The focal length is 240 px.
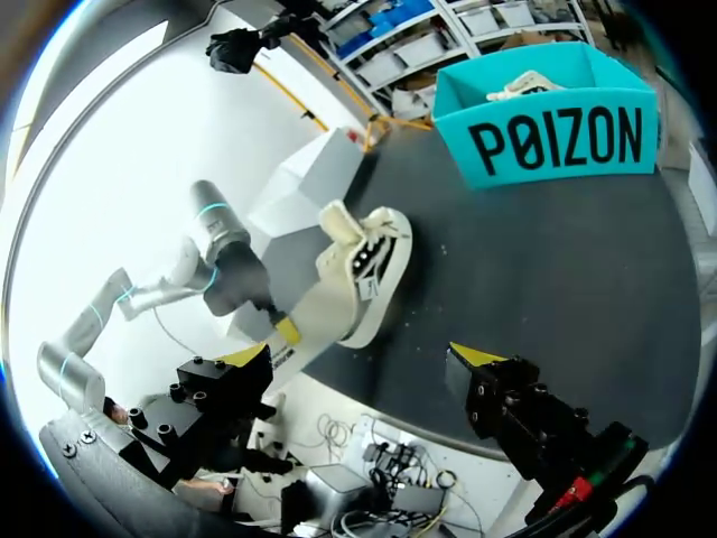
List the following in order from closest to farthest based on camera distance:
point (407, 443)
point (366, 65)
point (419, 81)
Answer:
point (407, 443)
point (366, 65)
point (419, 81)

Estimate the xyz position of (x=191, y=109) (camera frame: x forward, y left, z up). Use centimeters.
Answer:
(117.4, 130.4, 120.8)

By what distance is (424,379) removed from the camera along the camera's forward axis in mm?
281

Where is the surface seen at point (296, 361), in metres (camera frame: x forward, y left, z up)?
(0.306, 0.089, -0.135)

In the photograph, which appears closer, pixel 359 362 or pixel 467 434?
pixel 467 434

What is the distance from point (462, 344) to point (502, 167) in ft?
0.919

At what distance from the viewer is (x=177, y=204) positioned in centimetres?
121.9

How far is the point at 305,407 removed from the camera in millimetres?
1329

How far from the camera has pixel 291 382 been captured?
4.996 ft

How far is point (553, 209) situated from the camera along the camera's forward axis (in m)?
0.258

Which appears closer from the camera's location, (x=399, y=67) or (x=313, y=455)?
(x=313, y=455)

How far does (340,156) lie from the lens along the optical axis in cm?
66.5

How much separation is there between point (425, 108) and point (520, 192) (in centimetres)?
235.2

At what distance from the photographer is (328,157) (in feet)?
2.074

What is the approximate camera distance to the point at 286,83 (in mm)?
1798

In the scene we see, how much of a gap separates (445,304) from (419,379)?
0.365 ft

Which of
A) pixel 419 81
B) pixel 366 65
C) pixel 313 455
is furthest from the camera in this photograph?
pixel 419 81

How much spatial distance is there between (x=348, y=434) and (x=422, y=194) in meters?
1.216

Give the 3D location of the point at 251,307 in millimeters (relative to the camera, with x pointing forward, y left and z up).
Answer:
(732, 364, -142)

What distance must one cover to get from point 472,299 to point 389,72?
234.8 cm

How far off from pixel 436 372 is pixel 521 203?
286 millimetres

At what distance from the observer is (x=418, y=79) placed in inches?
73.23

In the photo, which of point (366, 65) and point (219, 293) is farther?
point (366, 65)
